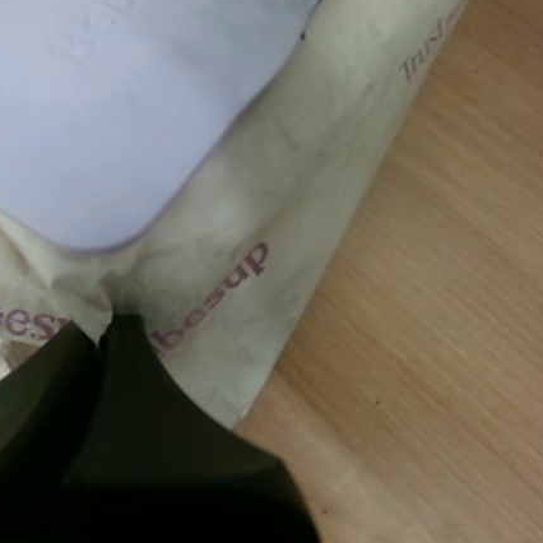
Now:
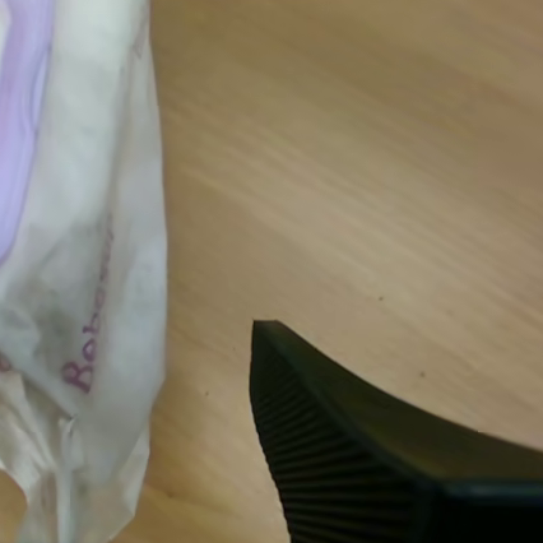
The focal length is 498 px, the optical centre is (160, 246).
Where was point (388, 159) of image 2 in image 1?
out of view
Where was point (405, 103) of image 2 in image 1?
out of view
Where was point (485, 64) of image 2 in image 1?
out of view
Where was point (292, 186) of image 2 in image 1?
[476, 210]
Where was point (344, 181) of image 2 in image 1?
[537, 212]
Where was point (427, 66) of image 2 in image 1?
out of view
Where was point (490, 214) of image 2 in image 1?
out of view
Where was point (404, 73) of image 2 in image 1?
out of view
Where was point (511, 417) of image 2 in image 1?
out of view
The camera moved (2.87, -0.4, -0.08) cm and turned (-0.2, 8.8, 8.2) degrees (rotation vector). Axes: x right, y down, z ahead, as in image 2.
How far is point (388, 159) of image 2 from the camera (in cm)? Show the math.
In image 1: out of view, so can't triangulate
Depth by eye ~ 18.8 cm
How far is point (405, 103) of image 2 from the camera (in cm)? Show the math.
In image 1: out of view, so can't triangulate
Depth by eye ~ 19.8 cm
